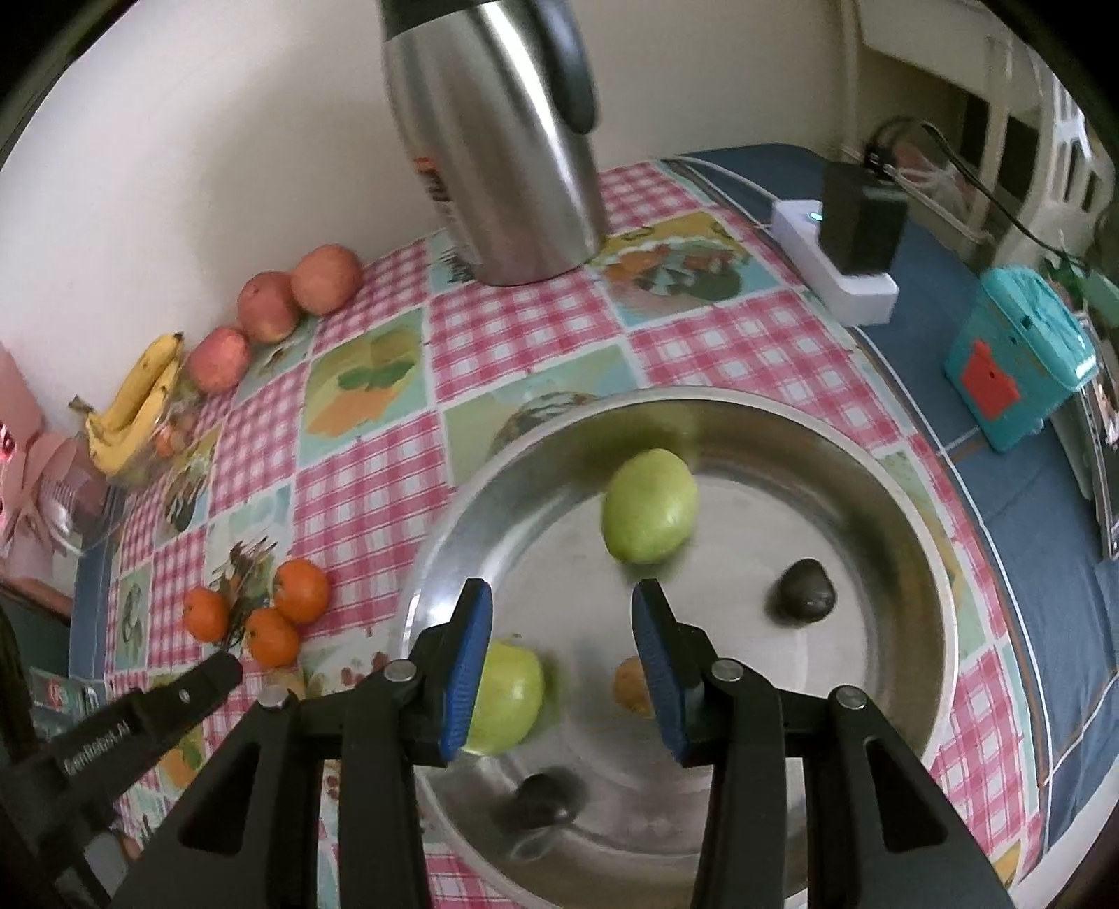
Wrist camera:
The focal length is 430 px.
Which side of the image should the round steel tray seen at 787,490 move toward to become horizontally centred?
left
The round steel tray seen at 787,490 needs to end up where the green fruit seen at 650,496 is; how far left/right, up/down and forward/back should it go by the camera's axes? Measure in millimeters.
left 68, down 2, back 7
Is the green fruit seen at 650,496 less broad than 80 mm?
Yes
